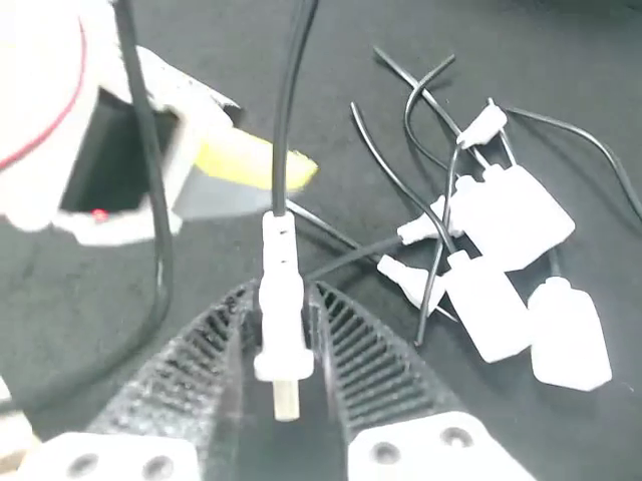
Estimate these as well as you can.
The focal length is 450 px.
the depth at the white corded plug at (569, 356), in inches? 8.8 inches.
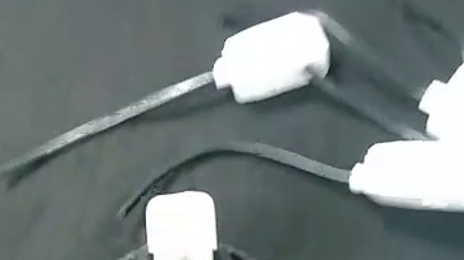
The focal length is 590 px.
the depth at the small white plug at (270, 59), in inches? 11.7 inches.
